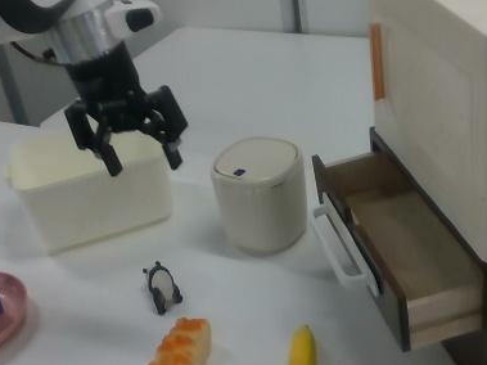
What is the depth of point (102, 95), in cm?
89.4
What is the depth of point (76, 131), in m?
0.969
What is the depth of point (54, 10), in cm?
77.9
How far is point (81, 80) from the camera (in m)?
0.889
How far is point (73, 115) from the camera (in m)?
0.955
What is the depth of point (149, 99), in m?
0.916
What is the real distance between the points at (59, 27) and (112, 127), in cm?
14.7
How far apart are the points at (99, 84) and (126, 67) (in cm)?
3.8
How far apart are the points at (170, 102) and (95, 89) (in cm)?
8.7
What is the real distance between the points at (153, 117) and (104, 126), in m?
0.060
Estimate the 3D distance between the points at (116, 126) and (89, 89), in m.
0.069
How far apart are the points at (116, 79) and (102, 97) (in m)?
0.027
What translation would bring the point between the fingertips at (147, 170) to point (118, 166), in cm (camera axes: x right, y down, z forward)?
-3.9, -0.6, 1.8
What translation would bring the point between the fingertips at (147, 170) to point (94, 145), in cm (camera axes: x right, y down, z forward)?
-6.4, -3.0, -1.3
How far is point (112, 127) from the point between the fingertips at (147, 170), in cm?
7.2
